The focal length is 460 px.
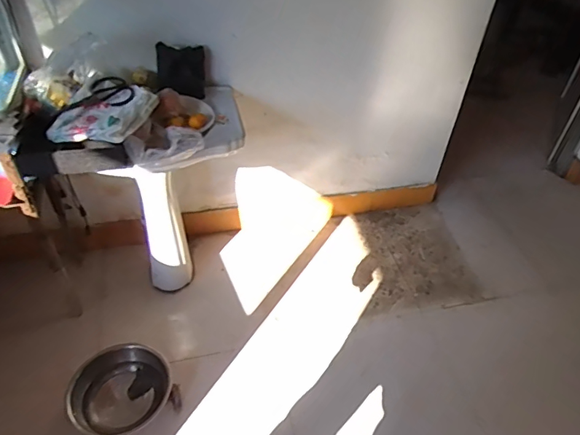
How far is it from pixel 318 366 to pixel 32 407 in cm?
101.3

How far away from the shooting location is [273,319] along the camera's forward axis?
73.44 inches

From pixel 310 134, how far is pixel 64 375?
1.367 meters

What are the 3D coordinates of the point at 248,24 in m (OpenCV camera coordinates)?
(-0.143, -0.670, 1.601)

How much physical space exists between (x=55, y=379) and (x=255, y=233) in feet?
3.291

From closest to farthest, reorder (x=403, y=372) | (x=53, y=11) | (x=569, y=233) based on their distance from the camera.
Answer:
(x=53, y=11) < (x=403, y=372) < (x=569, y=233)

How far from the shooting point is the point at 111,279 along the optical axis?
1.938 m

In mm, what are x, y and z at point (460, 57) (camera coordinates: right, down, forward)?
(720, -676, 1899)

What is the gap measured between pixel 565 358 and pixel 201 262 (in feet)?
4.742

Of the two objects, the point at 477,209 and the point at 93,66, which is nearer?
the point at 93,66

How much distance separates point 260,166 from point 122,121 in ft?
2.792

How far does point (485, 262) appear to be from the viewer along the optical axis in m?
2.185

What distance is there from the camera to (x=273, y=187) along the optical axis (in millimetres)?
2155

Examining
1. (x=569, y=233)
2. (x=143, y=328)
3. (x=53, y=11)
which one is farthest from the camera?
(x=569, y=233)

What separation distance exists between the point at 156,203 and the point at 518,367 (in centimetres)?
139.4

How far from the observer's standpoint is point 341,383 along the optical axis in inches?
65.34

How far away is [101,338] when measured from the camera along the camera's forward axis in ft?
5.945

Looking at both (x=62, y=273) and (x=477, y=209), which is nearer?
(x=62, y=273)

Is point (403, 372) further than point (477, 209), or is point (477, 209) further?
point (477, 209)

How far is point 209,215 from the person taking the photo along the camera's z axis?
2.135m

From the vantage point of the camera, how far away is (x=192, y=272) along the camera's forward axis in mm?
1997

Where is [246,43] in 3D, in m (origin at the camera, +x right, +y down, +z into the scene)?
(-0.155, -0.618, 1.638)

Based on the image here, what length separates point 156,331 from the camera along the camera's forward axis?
6.029ft
